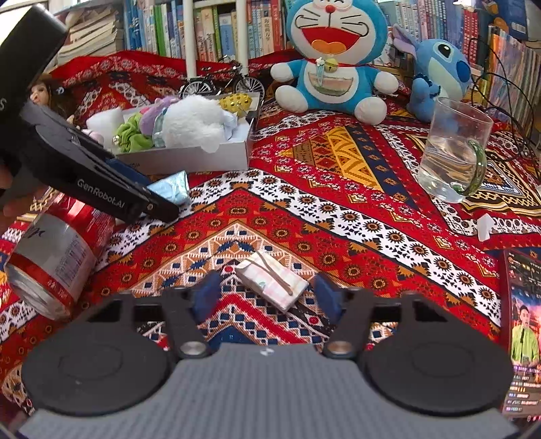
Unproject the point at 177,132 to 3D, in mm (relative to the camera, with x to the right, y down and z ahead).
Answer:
(-96, -89, 245)

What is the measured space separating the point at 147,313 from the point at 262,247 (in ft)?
0.384

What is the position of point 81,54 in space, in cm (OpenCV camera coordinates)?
(-42.2, -36.7, 36.1)

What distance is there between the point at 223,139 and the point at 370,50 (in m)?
0.277

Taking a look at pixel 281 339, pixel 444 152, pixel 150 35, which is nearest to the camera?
pixel 281 339

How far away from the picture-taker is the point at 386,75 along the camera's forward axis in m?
0.327

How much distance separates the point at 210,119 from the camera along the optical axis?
0.262 metres

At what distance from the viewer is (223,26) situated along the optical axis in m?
0.427

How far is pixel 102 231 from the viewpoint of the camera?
17.5cm

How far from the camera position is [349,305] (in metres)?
0.082

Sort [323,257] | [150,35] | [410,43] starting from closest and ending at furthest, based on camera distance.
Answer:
[323,257] → [410,43] → [150,35]

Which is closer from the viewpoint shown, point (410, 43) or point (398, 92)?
point (410, 43)

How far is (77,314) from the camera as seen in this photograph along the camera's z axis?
0.141 m

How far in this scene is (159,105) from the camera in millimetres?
290

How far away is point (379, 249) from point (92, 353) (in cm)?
19.1

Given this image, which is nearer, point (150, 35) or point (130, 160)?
point (130, 160)

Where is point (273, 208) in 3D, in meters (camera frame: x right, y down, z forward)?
(0.005, -0.007, 0.223)

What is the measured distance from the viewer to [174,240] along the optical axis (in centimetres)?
19.5

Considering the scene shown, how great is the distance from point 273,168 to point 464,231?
213 millimetres

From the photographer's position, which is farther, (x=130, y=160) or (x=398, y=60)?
(x=398, y=60)

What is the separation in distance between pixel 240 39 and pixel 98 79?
328 mm

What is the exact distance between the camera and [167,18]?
384 millimetres

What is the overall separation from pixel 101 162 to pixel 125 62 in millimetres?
449
